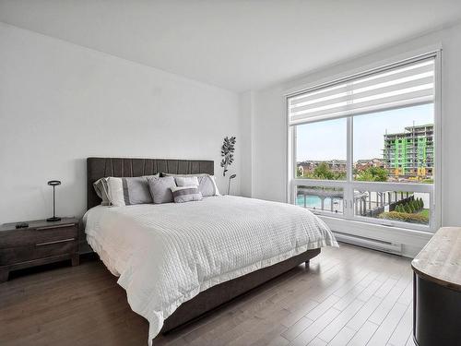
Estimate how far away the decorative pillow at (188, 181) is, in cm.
329.2
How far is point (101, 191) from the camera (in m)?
2.959
